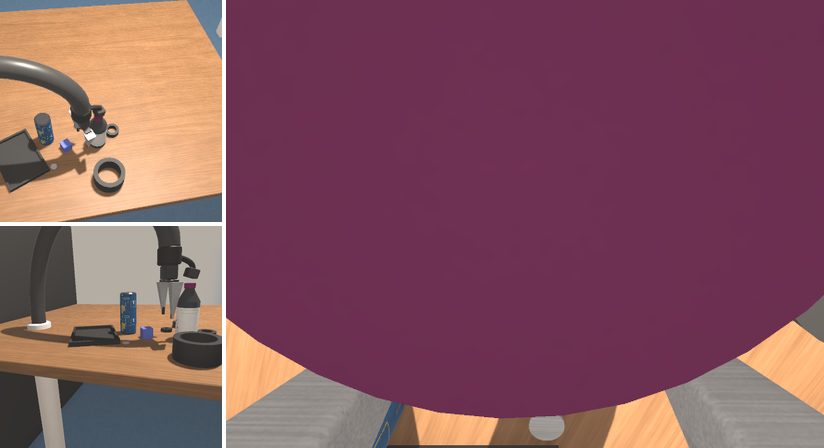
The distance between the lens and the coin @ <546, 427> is 21 centimetres.
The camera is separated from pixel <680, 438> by 21 centimetres.
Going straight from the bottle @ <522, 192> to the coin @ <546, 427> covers 24 centimetres.
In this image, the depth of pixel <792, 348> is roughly 19 centimetres.
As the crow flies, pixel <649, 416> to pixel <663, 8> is 24 centimetres.
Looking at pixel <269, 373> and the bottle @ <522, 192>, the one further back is pixel <269, 373>.
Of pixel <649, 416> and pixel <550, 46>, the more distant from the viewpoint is pixel <649, 416>.
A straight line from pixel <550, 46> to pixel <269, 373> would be 27 centimetres long.
